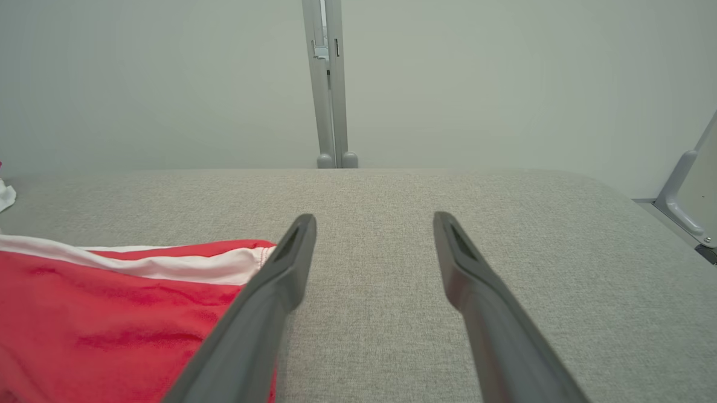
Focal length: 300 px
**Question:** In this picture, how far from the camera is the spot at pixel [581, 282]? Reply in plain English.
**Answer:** The camera is 23.6 centimetres from the spot at pixel [581, 282].

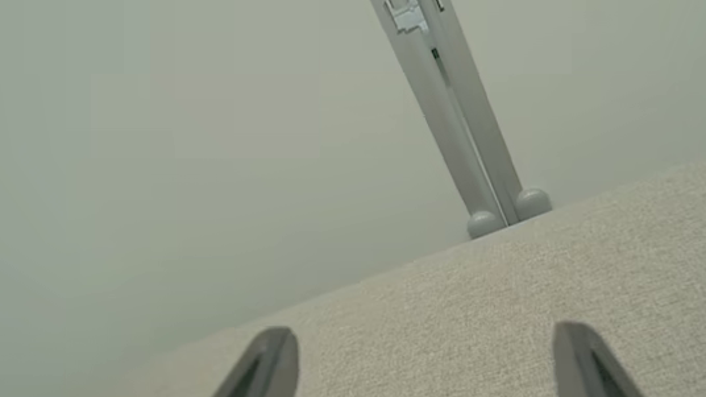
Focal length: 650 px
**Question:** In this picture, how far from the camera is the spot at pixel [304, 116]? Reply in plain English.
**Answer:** The camera is 74.0 centimetres from the spot at pixel [304, 116].

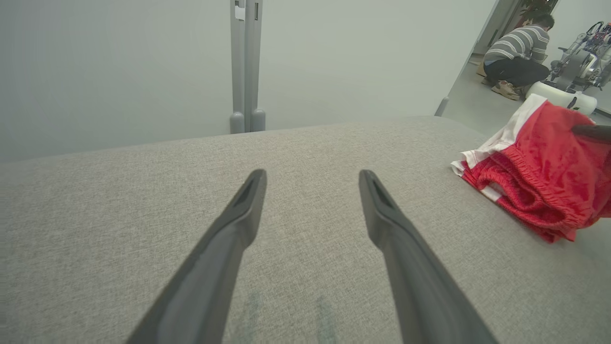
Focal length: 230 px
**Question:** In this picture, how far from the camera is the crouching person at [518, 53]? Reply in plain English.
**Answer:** The camera is 200.4 centimetres from the crouching person at [518, 53].

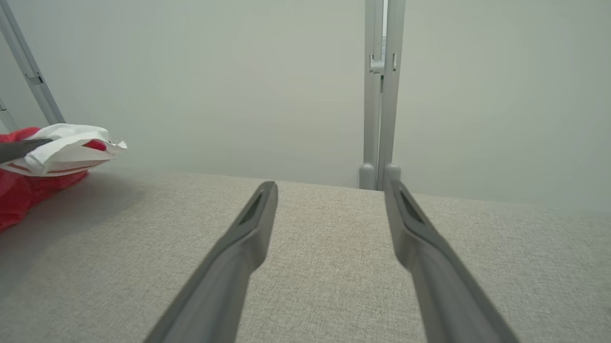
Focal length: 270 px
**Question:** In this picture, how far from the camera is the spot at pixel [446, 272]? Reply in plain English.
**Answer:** The camera is 6.8 centimetres from the spot at pixel [446, 272].

